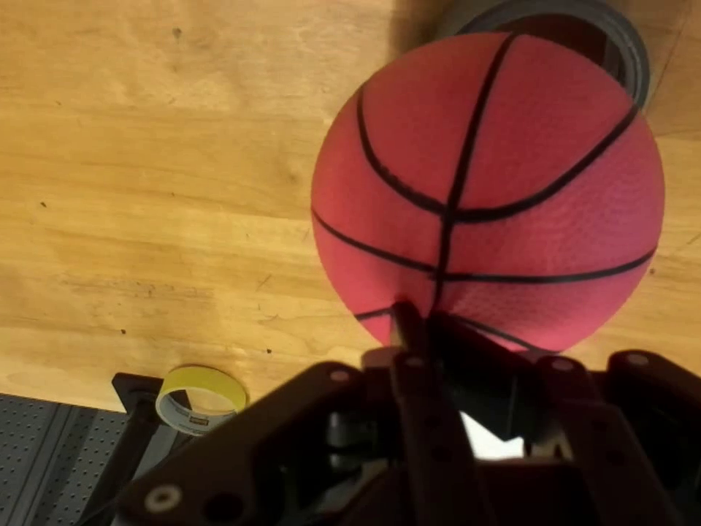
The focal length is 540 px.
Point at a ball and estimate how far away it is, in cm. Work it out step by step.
Location: (489, 174)
Edge pixels: (313, 182), (663, 198)
Apparent span = √((663 - 313)² + (198 - 182)²) = 350 px
Real span ≈ 10.5 cm
Distance = focal length · real span / apparent span = 540 · 10.5 / 350 = 16.2 cm
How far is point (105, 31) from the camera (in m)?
0.297
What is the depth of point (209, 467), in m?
0.091
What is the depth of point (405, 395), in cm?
10.7
